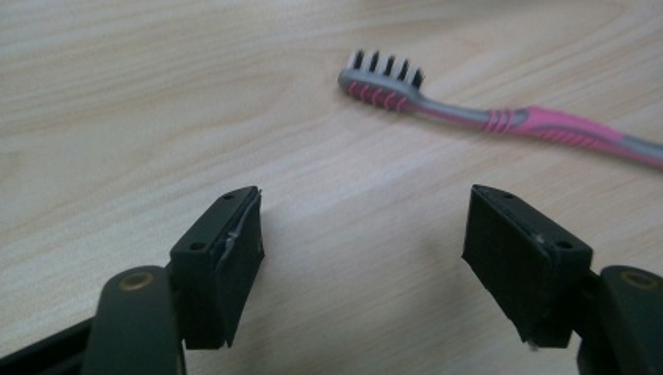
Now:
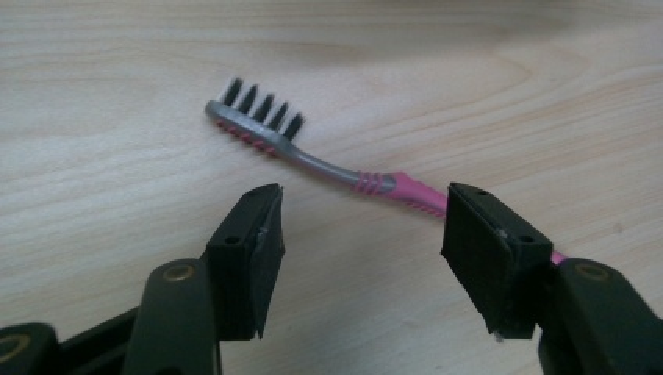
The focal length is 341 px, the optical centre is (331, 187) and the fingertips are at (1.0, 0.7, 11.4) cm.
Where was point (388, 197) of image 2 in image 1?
[523, 131]
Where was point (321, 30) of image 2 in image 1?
[415, 9]
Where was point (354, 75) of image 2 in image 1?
[452, 40]
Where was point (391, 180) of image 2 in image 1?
[524, 114]
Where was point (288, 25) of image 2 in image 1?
[386, 12]
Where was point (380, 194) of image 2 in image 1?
[513, 128]
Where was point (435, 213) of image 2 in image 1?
[582, 142]
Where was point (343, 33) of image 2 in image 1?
[434, 8]
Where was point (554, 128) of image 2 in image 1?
out of view
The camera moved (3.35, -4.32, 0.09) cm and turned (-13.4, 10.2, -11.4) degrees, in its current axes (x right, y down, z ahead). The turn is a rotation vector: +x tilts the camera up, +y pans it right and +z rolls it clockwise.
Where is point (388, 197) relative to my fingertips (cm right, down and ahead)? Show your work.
In image 1: (523, 131)
Lens distortion: small
With the camera's turn undone = (523, 131) rotated by (13.4, -10.2, 11.4) degrees = (472, 86)
Disparity in y = 86 - 197 = -111 px
Pixels from centre = 86 - 187 = -101 px
Depth = (focal length × move down - pixels from centre × move ahead) / disparity = (341 × (-4.32) - (-101) × 0.09) / (-111) = (-1473.12 - (-9.09)) / (-111) = -1464.03 / (-111) = 13.2 cm
Right of the camera = (x - centre x) × depth / focal length = (388 - 331) × 13.2 / 341 = 2.2 cm
Down from the camera = (y - centre y) × depth / focal length = (197 - 187) × 13.2 / 341 = 0.4 cm
Offset = (right, down, depth) - fingertips = (2.2, 0.4, 13.2) - (1.0, 0.7, 11.4) = (1.2, -0.3, 1.8) cm
Between the fingers? no
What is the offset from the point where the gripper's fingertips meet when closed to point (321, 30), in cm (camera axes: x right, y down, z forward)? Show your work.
In image 1: (415, 9)
Lens distortion: small
With the camera's turn undone = (415, 9) rotated by (13.4, -10.2, 11.4) degrees = (407, -80)
Disparity in y = -80 - 30 = -110 px
Pixels from centre = -80 - 187 = -267 px
Depth = (focal length × move down - pixels from centre × move ahead) / disparity = (341 × (-4.32) - (-267) × 0.09) / (-110) = (-1473.12 - (-24.03)) / (-110) = -1449.09 / (-110) = 13.2 cm
Right of the camera = (x - centre x) × depth / focal length = (321 - 331) × 13.2 / 341 = -0.4 cm
Down from the camera = (y - centre y) × depth / focal length = (30 - 187) × 13.2 / 341 = -6.1 cm
Offset = (right, down, depth) - fingertips = (-0.4, -6.1, 13.2) - (1.0, 0.7, 11.4) = (-1.4, -6.8, 1.8) cm
Between the fingers? no
